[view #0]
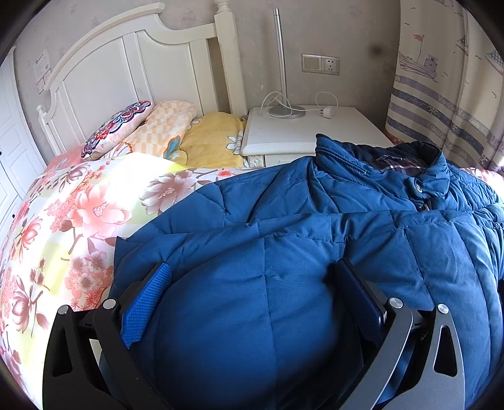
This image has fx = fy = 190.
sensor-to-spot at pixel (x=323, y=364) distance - 6.5 cm.
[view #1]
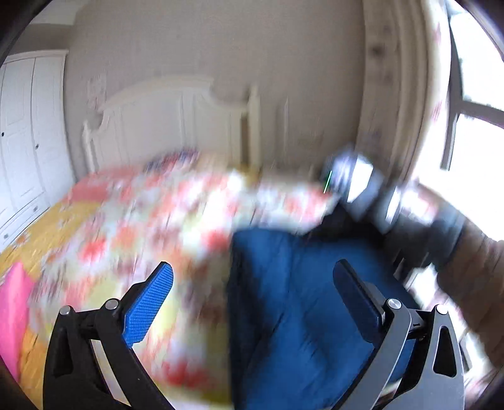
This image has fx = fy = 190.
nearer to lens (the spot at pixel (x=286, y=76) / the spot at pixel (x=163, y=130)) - The spot at pixel (x=286, y=76).
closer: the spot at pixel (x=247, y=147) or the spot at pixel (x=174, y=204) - The spot at pixel (x=174, y=204).
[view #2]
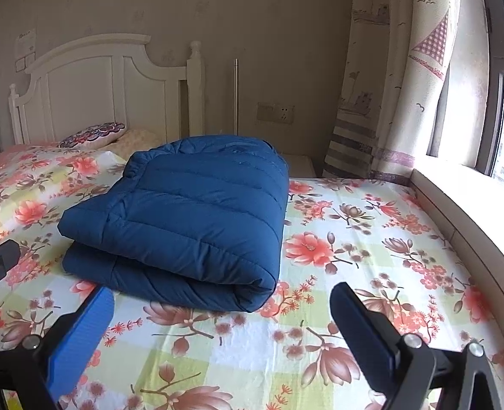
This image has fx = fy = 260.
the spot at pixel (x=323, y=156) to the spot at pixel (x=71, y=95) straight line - 146.6 cm.
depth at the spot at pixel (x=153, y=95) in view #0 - 70.6 cm.
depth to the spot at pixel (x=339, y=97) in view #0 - 68.8 cm.
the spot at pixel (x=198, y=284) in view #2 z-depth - 24.7 cm.
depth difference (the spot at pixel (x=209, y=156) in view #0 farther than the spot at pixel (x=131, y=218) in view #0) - 40.0 cm.
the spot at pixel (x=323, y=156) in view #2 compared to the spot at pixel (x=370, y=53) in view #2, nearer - The spot at pixel (x=370, y=53) in view #2.
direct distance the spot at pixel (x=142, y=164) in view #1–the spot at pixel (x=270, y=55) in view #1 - 125.2 cm.
